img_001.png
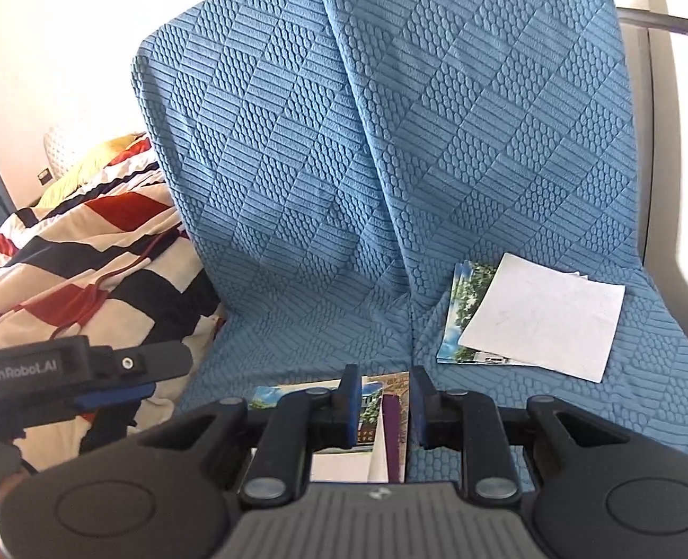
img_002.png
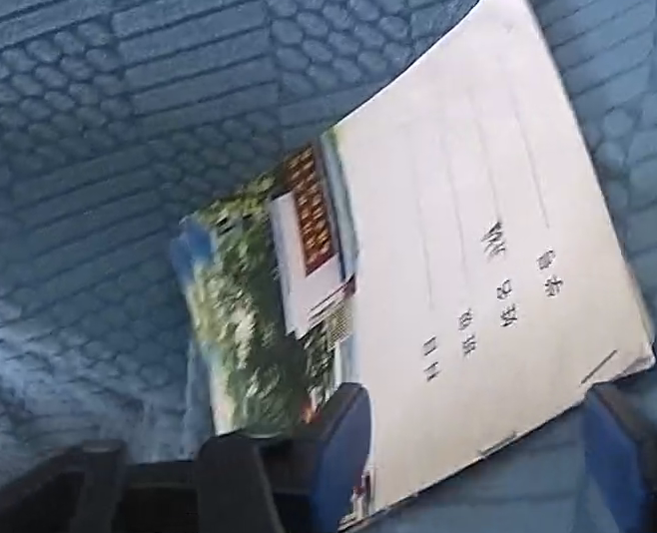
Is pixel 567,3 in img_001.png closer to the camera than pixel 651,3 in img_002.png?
No

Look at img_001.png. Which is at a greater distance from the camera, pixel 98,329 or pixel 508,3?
Pixel 98,329

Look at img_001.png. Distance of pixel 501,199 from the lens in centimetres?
Approximately 48.6 cm

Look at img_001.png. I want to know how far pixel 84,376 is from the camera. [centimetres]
Approximately 12.5 cm

